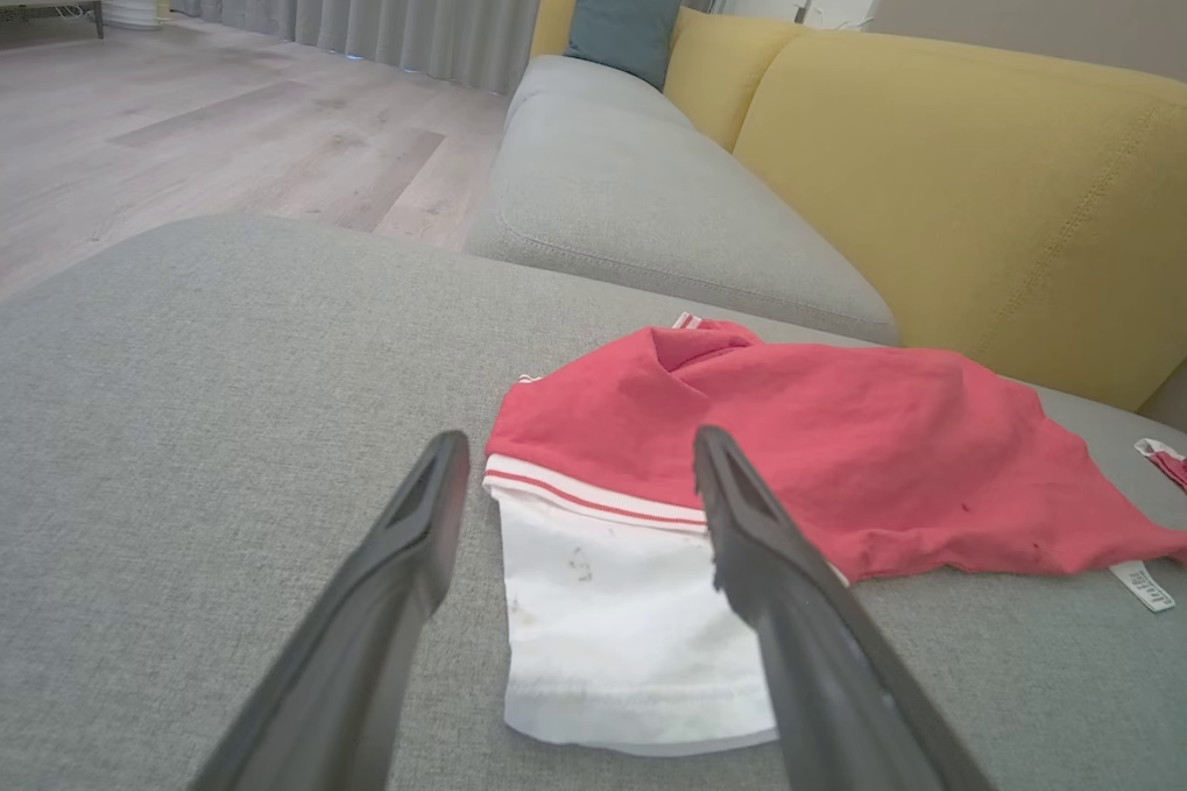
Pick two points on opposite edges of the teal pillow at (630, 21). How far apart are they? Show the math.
Physical size ≈ 42.7 cm
Opposite edges: (575, 9), (671, 30)
Apparent size = √((671 − 575)² + (30 − 9)²) = 98 px
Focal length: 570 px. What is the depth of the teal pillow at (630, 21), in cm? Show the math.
Distance from the camera = focal length × physical size / apparent size = 570 × 42.7 / 98 = 248.4 cm
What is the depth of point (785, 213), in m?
0.967
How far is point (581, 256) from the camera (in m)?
0.641
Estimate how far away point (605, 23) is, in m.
2.416
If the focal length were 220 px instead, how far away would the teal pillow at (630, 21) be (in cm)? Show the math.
Distance from the camera = focal length × physical size / apparent size = 220 × 42.7 / 98 = 95.9 cm
